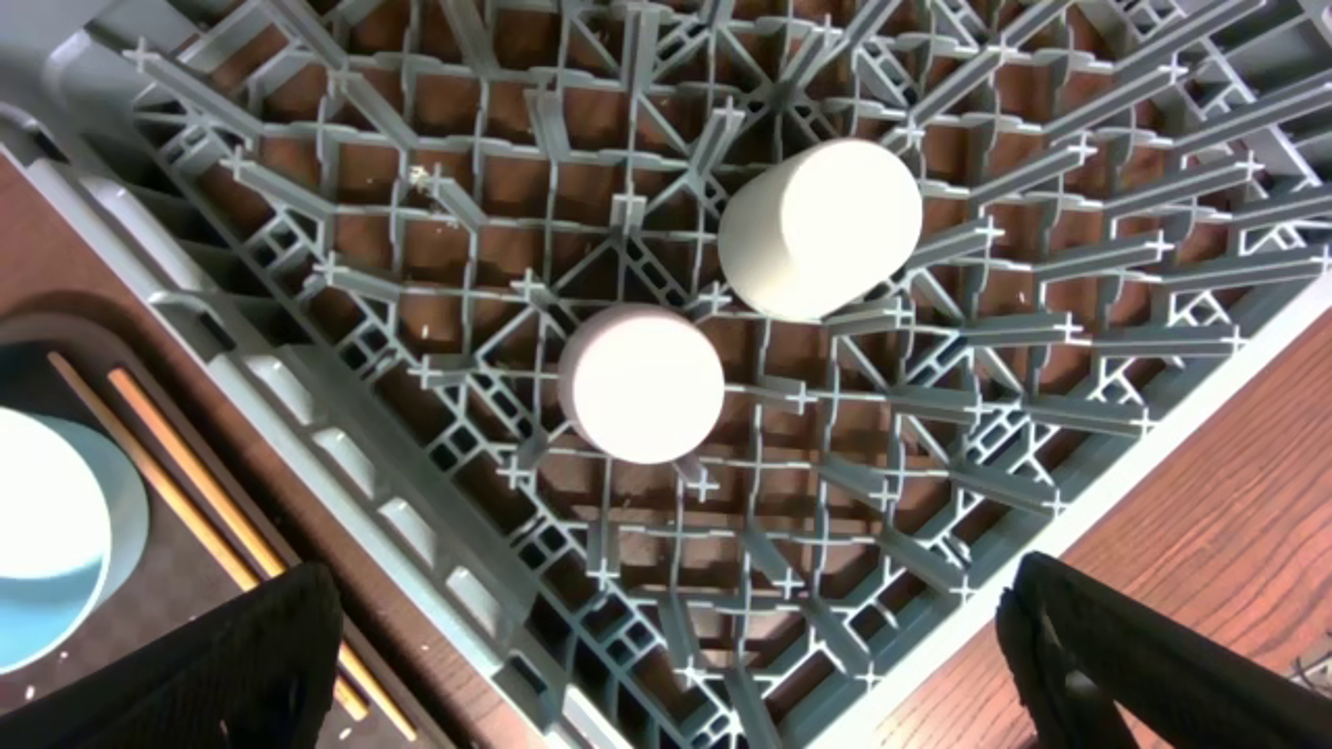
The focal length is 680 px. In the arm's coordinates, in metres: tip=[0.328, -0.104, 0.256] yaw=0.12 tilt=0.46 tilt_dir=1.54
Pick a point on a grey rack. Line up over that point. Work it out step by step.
Grey rack: at (146, 127)
Going straight down, the gripper lands at: (626, 452)
Gap right in the image ≈ -0.236 m
Gap up in the image ≈ 0.159 m
Image right, in the arm's axes = (cos(yaw), sin(yaw)) = (cos(0.12), sin(0.12)) = (0.993, 0.120)
Image up, in the arm's axes = (-sin(yaw), cos(yaw)) = (-0.120, 0.993)
Move = gap right × image right + gap up × image up = -0.236 × (0.993, 0.120) + 0.159 × (-0.120, 0.993) = (-0.253, 0.130) m
Target = tip + move = (0.328, -0.104) + (-0.253, 0.130) = (0.075, 0.026) m
Distance to move = √((-0.253)² + 0.130²) = 0.284 m
Lined up already (within 0.02 m)? 0.284 ≥ 0.02, so no
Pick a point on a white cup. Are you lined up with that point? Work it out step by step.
White cup: at (821, 221)
Going straight down, the gripper lands at: (626, 452)
Gap right in the image ≈ 0.072 m
Gap up in the image ≈ 0.097 m
Image right, in the arm's axes = (cos(yaw), sin(yaw)) = (cos(0.12), sin(0.12)) = (0.993, 0.120)
Image up, in the arm's axes = (-sin(yaw), cos(yaw)) = (-0.120, 0.993)
Move = gap right × image right + gap up × image up = 0.072 × (0.993, 0.120) + 0.097 × (-0.120, 0.993) = (0.060, 0.105) m
Target = tip + move = (0.328, -0.104) + (0.060, 0.105) = (0.388, 0.001) m
Distance to move = √(0.060² + 0.105²) = 0.121 m
Lined up (within 0.02 m)? 0.121 ≥ 0.02, so no
